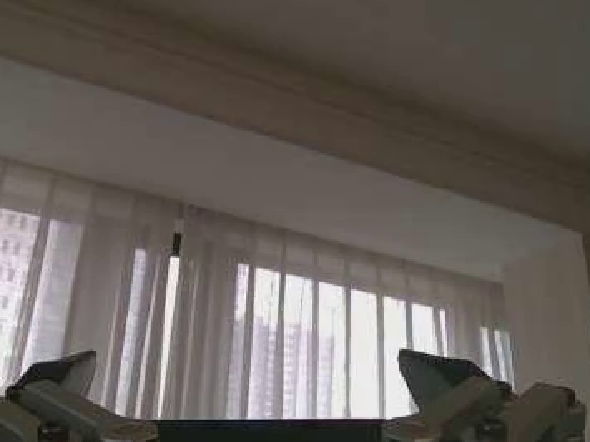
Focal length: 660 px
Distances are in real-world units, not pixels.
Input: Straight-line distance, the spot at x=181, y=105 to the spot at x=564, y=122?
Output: They're about 1.30 m apart.
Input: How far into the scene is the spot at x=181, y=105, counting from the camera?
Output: The depth is 1.88 m.
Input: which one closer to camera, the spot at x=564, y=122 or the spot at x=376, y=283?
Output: The nearer one is the spot at x=564, y=122.
